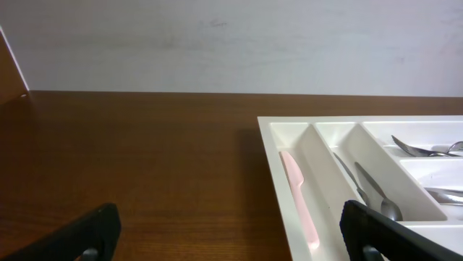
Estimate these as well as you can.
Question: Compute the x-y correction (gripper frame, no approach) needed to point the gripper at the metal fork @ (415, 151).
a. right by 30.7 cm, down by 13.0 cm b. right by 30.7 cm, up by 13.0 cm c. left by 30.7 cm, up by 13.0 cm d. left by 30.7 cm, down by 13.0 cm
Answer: a. right by 30.7 cm, down by 13.0 cm

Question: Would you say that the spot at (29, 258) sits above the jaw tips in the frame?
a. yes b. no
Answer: b. no

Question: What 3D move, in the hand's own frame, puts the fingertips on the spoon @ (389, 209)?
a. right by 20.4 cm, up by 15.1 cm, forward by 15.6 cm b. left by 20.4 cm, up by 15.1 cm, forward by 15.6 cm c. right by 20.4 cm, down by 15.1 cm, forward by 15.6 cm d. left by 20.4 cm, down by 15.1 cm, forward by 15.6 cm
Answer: c. right by 20.4 cm, down by 15.1 cm, forward by 15.6 cm

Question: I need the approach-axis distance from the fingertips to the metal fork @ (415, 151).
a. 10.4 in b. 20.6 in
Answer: a. 10.4 in

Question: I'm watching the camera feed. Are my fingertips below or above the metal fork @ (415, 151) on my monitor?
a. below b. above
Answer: a. below

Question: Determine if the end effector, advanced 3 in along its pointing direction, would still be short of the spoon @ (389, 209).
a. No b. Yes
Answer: b. Yes

